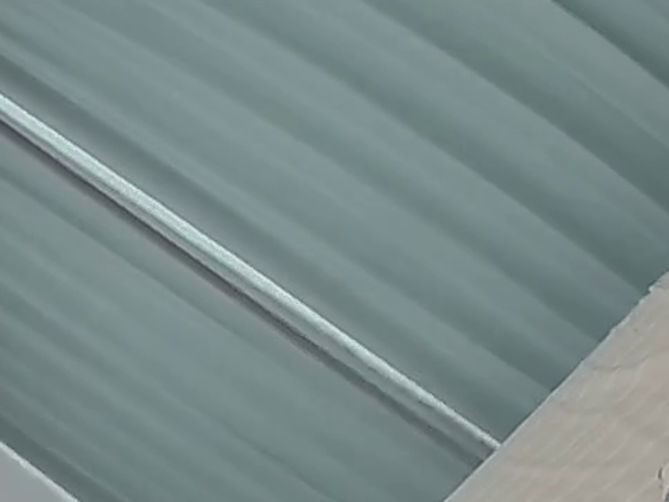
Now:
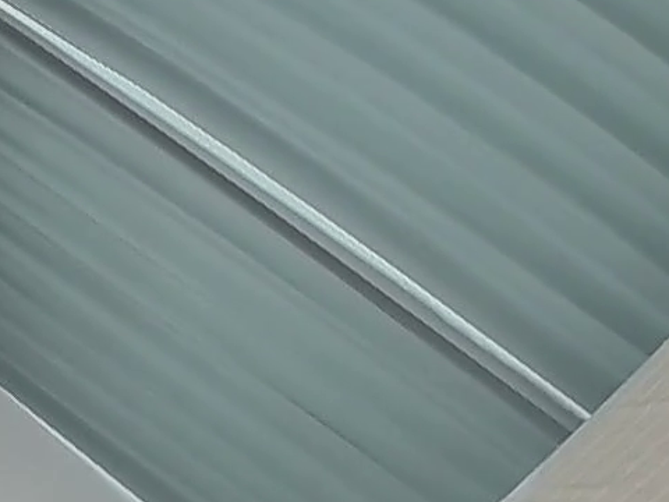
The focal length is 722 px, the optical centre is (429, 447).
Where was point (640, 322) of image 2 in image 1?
[543, 362]
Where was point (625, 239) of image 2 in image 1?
[523, 287]
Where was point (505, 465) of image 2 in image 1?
[426, 489]
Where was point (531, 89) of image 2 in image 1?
[429, 150]
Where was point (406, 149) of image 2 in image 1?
[317, 205]
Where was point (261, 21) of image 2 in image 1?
[177, 84]
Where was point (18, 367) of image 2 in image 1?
out of view
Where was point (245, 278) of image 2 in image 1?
[179, 318]
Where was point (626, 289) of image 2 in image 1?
[529, 331]
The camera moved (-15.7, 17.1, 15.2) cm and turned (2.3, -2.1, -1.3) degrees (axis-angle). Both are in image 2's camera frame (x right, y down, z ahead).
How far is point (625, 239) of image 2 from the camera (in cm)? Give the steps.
In image 1: (523, 287)
Lens distortion: too large to triangulate
Depth by eye ~ 167.0 cm
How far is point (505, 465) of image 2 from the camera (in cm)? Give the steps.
In image 1: (426, 489)
Lens distortion: small
Without the rotation = (426, 489) rotated by (-2.3, 2.1, 1.3) degrees = (451, 518)
Disparity in x = 451 - 505 = -54 px
Pixels from centre = 451 - 429 = 22 px
Depth = (focal length * move right - pixels from centre * move ahead) / disparity = (722 * (-15.7) - 22 * 15.2) / (-54) = (-11335.4 - 334.4) / (-54) = -11669.8 / (-54) = 216.1 cm
